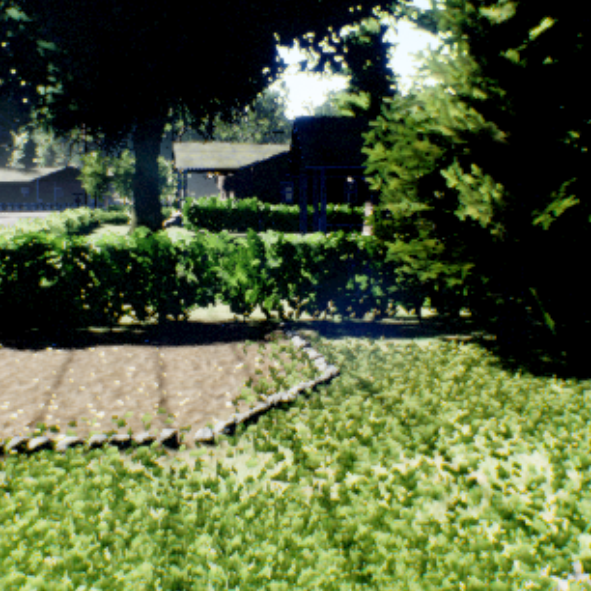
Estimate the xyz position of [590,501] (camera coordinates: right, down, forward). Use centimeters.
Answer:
(249, 173, 575)

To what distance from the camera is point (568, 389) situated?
28.4 ft

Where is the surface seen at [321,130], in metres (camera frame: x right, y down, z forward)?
(0.94, -6.39, 23.41)

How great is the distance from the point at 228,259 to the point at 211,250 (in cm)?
95

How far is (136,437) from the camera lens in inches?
254

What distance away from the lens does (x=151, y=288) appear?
11.8 metres

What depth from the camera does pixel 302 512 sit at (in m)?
5.15

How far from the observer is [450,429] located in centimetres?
711

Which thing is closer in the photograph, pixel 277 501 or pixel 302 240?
pixel 277 501

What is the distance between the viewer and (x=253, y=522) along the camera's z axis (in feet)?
16.5

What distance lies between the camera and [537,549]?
490 centimetres

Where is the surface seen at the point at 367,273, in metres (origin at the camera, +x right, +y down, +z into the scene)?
(2.35, -0.81, 21.01)

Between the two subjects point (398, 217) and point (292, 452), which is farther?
point (398, 217)

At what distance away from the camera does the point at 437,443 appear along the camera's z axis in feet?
22.5

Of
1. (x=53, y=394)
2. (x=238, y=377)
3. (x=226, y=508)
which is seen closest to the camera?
(x=226, y=508)

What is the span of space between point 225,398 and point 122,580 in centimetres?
390

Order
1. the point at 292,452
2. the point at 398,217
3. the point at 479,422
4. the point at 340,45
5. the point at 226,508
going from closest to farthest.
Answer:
the point at 226,508 → the point at 292,452 → the point at 479,422 → the point at 398,217 → the point at 340,45

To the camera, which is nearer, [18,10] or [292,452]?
[292,452]

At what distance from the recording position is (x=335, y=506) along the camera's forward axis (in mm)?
5322

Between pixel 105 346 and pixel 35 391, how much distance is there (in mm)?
2428

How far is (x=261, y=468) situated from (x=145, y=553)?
5.72ft

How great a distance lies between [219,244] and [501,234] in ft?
16.6

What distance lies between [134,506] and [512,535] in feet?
9.69
